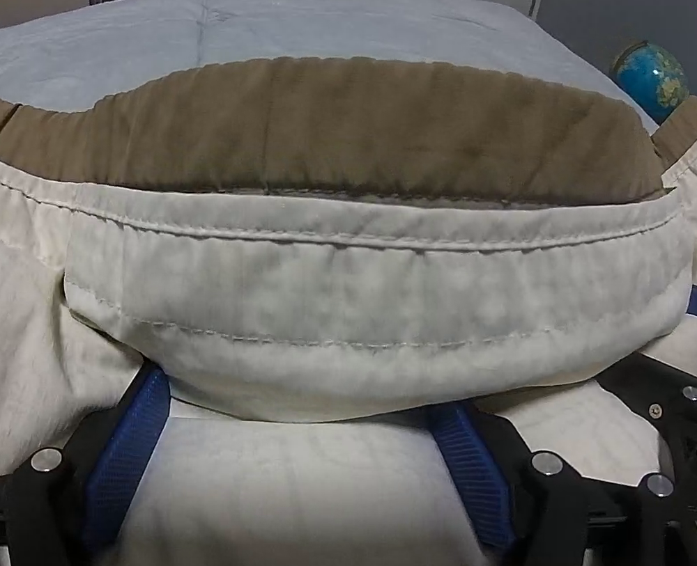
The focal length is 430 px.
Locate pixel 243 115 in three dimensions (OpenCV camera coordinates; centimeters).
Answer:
(-2.3, -3.8, 8.9)

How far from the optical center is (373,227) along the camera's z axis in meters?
0.084

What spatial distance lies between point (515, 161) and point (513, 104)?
0.049 feet

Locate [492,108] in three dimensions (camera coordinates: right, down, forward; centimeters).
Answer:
(3.4, -4.0, 9.0)

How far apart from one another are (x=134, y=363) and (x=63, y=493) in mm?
46

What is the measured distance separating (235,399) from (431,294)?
5.3 centimetres

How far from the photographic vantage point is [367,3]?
0.561 metres

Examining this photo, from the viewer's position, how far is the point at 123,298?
3.62 inches

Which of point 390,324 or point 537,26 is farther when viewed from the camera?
point 537,26

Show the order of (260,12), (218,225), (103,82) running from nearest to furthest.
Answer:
(218,225) < (103,82) < (260,12)

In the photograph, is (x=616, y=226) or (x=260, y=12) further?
(x=260, y=12)

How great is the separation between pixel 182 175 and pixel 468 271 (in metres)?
0.065

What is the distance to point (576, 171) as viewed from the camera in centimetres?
9.3

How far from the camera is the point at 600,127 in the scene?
0.096 metres

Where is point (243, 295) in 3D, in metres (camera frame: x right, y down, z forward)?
(-0.021, 0.003, 0.086)

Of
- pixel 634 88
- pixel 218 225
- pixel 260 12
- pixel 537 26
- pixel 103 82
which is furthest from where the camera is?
pixel 634 88

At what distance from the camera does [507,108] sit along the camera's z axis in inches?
3.57

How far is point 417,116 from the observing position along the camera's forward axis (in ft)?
0.289

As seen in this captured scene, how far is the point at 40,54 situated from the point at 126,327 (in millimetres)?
533

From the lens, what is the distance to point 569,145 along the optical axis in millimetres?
93

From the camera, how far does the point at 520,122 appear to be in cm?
9.1

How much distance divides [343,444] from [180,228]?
0.066 meters

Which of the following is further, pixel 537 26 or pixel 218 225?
pixel 537 26
